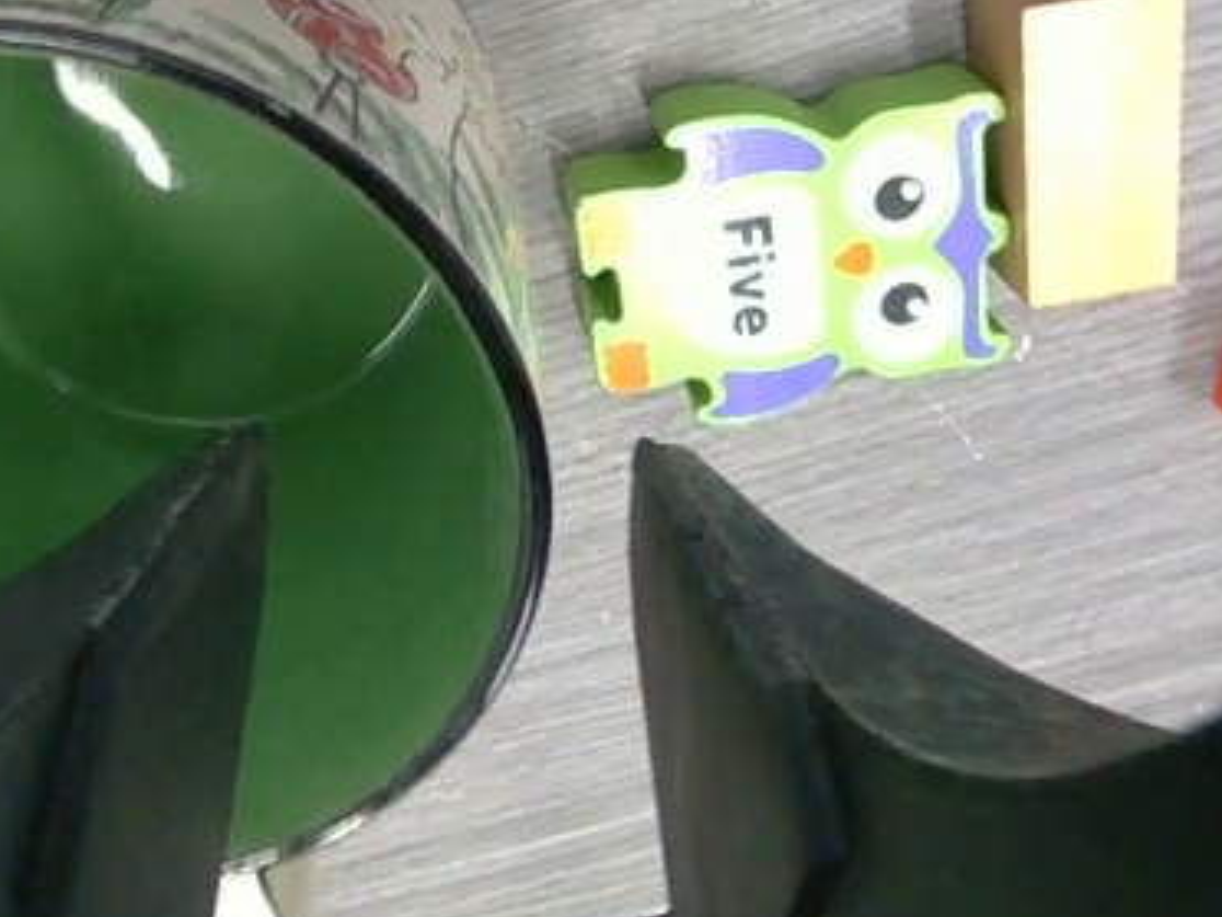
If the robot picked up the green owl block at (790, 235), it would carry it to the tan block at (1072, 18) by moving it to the right in the frame.
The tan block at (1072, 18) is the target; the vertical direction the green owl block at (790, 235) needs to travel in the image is up.
